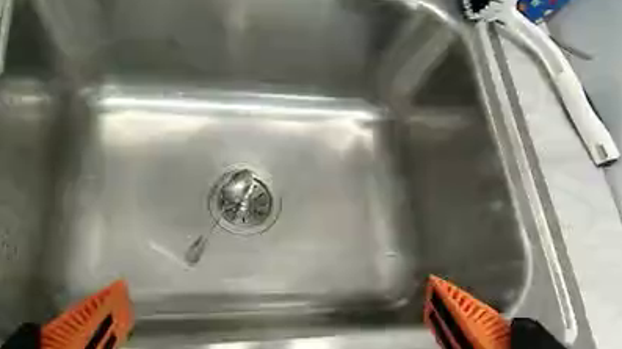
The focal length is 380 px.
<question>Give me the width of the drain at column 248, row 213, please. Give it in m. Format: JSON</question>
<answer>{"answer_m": 0.102}</answer>
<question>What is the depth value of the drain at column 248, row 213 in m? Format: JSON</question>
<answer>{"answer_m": 0.573}</answer>
